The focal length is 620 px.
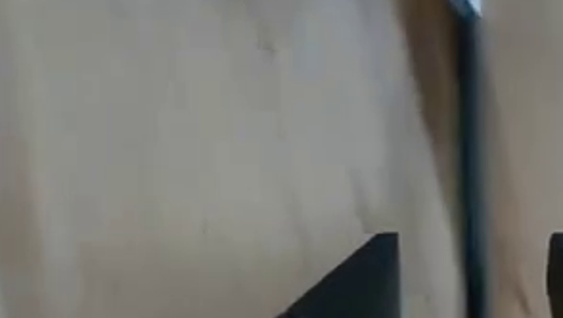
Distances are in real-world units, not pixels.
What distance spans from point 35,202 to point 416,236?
82mm

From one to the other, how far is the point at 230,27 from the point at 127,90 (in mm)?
26

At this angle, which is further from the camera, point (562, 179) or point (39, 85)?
point (39, 85)

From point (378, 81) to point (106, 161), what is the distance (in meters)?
0.061

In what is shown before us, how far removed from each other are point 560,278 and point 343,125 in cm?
5.7

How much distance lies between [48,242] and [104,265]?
13mm

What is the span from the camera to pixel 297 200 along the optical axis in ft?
0.434

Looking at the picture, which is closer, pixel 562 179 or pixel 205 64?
pixel 562 179

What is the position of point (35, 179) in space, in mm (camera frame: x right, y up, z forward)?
(-51, -4, 147)

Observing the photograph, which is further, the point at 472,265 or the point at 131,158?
the point at 131,158

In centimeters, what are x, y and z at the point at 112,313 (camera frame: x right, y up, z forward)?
(-3.4, -3.2, 13.9)

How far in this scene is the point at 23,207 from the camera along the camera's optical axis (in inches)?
5.78

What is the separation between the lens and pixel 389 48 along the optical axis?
0.131m

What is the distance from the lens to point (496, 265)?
12.0 cm

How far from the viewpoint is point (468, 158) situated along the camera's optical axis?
0.407 ft

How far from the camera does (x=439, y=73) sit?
12.8cm

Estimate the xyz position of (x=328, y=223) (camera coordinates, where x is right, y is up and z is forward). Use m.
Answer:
(0.010, -0.013, 0.130)

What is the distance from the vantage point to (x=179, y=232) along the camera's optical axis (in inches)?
5.42

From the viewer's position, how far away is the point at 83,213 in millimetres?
143

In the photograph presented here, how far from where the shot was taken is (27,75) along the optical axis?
15.0 centimetres
